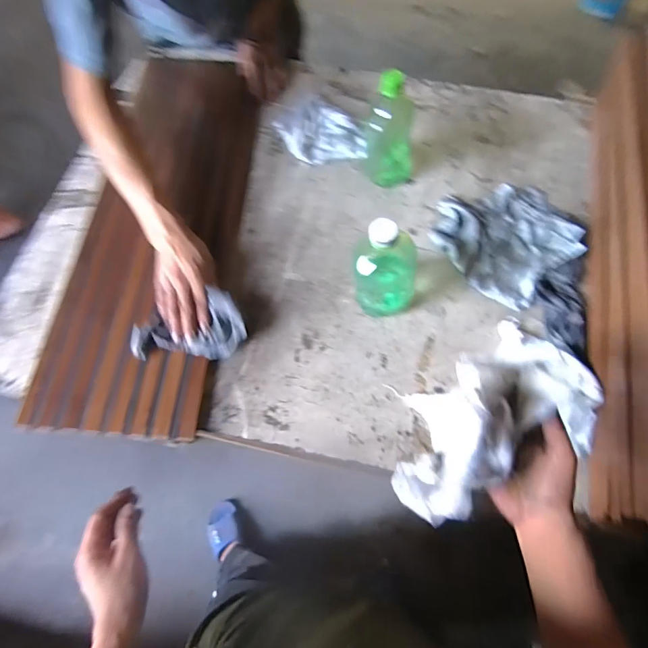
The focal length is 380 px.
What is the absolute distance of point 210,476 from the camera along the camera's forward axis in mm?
1273

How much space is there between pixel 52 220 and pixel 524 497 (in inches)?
32.48

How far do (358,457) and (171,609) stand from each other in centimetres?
98.9

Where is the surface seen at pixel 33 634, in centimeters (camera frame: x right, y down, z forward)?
(-67.3, 72.0, 88.9)

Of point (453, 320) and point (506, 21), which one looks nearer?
point (453, 320)

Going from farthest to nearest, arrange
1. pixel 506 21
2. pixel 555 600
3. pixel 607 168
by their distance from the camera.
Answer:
pixel 506 21 → pixel 607 168 → pixel 555 600

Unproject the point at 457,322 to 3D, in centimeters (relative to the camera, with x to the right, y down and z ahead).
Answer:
(21.3, -0.2, 60.9)

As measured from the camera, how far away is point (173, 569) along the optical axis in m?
1.164

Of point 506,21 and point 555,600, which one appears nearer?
point 555,600

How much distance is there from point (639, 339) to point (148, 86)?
37.97 inches

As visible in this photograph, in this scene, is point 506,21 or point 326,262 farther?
point 506,21

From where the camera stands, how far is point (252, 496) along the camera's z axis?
125.9cm

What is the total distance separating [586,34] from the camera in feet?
5.952

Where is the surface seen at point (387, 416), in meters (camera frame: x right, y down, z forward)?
(0.092, 0.132, 0.551)

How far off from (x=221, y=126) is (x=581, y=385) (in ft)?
2.535

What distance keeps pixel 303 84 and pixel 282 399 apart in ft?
2.228

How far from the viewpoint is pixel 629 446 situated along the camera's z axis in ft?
1.452

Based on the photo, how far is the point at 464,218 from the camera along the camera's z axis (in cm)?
65.4

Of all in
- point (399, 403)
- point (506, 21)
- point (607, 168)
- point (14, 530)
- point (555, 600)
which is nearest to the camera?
point (555, 600)

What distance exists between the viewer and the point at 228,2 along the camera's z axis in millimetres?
763

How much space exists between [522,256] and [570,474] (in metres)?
0.410

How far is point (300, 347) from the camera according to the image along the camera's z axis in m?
0.589

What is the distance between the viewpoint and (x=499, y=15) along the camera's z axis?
201.3cm
